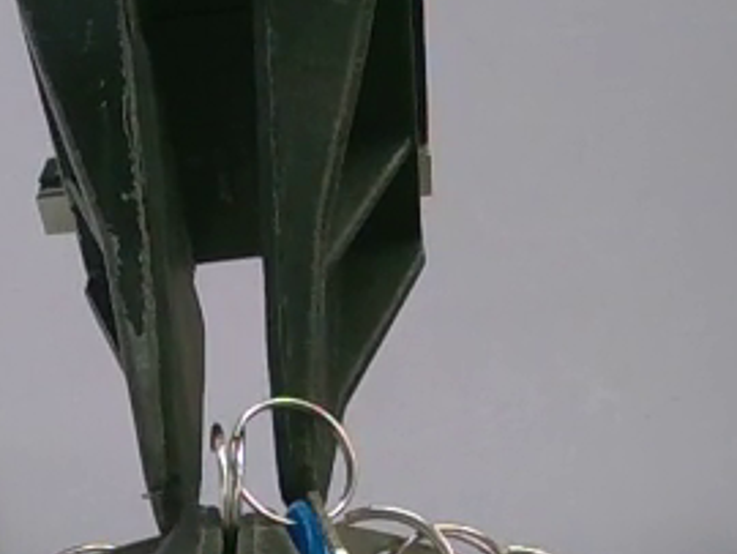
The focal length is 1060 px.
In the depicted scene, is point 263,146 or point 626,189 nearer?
point 263,146

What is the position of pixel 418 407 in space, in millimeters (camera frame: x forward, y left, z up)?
(821, -38, -102)

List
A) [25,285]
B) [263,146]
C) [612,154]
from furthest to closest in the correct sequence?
1. [25,285]
2. [612,154]
3. [263,146]

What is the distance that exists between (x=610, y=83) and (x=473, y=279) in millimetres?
162

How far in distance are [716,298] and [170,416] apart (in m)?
0.667

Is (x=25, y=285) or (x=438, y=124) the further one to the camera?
(x=25, y=285)

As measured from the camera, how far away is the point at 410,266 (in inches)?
7.89

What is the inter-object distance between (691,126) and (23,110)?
1.681ft

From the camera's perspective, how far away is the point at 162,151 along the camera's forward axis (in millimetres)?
165

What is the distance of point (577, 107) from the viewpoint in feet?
2.487

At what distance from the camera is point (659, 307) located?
2.520 ft

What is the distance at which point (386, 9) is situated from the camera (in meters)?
0.187

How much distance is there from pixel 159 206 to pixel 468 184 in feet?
2.095

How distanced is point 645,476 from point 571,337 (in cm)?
11.7

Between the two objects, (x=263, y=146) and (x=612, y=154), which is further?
(x=612, y=154)

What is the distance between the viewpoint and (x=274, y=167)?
15.4cm

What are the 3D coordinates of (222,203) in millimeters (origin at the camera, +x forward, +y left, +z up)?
(195, 27, 13)

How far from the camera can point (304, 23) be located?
0.159 m

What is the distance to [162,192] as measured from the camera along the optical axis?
0.159m

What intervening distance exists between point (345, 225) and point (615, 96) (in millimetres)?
609

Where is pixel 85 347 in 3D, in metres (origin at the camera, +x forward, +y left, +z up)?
(0.891, 0.242, -0.061)

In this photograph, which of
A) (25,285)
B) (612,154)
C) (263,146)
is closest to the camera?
(263,146)

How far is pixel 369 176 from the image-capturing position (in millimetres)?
187
